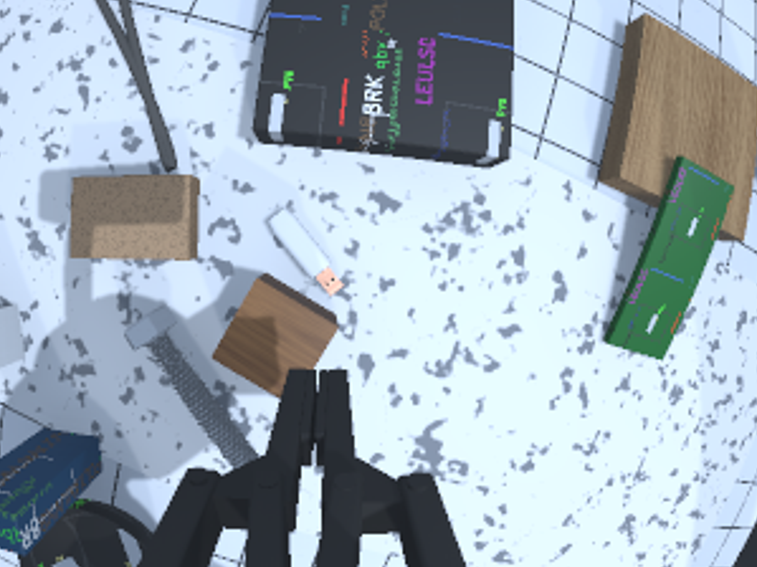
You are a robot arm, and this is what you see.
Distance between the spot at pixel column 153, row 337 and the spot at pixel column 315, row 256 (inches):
3.4
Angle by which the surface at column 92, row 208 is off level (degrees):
0
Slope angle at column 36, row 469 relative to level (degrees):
90
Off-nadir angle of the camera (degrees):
8
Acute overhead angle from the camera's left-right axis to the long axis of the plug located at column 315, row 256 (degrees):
52
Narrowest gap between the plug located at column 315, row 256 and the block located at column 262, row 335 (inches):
0.3
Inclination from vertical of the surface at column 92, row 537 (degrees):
89
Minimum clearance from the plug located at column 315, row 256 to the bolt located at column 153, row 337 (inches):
2.5
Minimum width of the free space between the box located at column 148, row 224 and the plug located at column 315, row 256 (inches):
1.4
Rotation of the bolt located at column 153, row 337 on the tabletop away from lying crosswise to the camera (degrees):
57
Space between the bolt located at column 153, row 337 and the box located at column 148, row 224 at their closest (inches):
0.9
